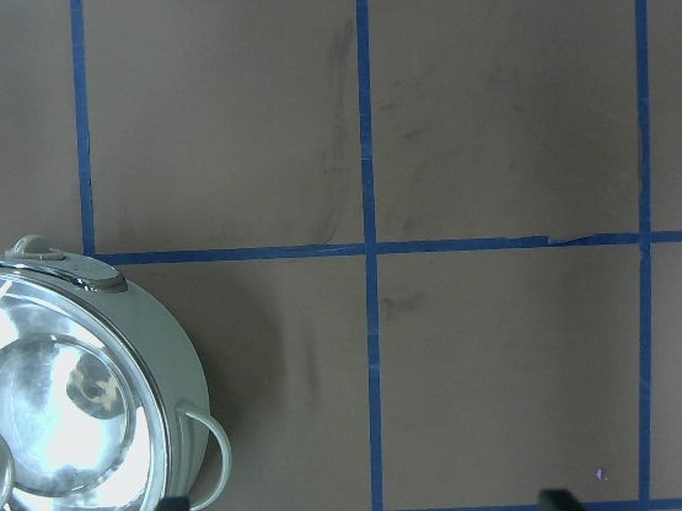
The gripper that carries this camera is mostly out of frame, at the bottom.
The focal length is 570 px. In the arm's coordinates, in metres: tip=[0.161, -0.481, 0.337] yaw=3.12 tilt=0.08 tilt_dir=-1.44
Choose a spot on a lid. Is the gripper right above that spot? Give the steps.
Lid: at (46, 463)
Going straight down, the gripper lands at: (338, 357)
Error right in the image: about -0.225 m
Error up in the image: about -0.070 m
Image right, in the arm's axes = (cos(yaw), sin(yaw)) = (cos(3.12), sin(3.12)) = (-1.000, 0.022)
Image up, in the arm's axes = (-sin(yaw), cos(yaw)) = (-0.022, -1.000)
Move = error right * image right + error up * image up = -0.225 * (-1.000, 0.022) + (-0.070) * (-0.022, -1.000) = (0.227, 0.065) m
Target = tip + move = (0.161, -0.481) + (0.227, 0.065) = (0.388, -0.416) m
Distance to move = sqrt(0.227^2 + 0.065^2) = 0.236 m
Lined up (within 0.02 m)? 0.236 >= 0.02, so no
